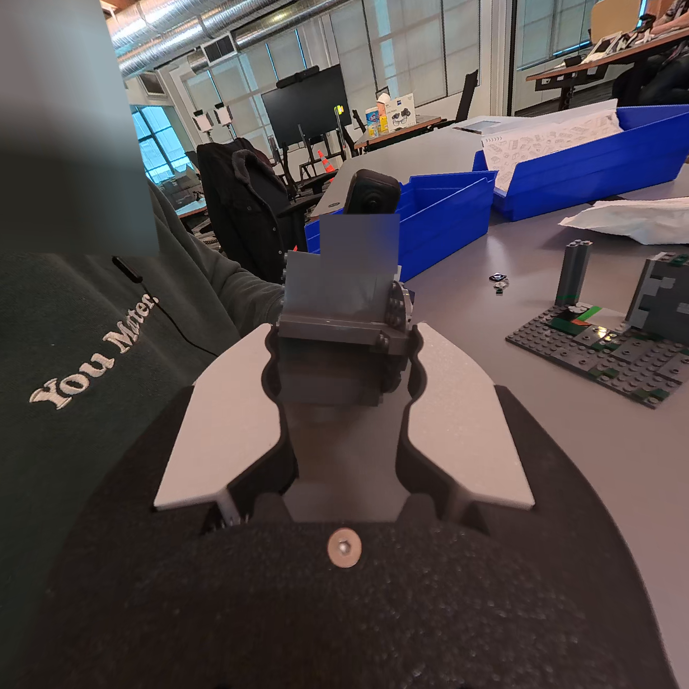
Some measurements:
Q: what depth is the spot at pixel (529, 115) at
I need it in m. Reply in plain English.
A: In camera coordinates, the spot at pixel (529, 115) has a depth of 4.983 meters.
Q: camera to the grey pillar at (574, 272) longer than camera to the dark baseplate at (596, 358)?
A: yes
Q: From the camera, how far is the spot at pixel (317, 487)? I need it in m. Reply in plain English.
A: The depth of the spot at pixel (317, 487) is 0.248 meters.
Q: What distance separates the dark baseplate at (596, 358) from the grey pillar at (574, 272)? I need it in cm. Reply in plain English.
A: The straight-line distance between the dark baseplate at (596, 358) and the grey pillar at (574, 272) is 9.9 centimeters.
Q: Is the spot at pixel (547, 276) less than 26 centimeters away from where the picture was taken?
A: no
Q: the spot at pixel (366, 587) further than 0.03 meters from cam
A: yes
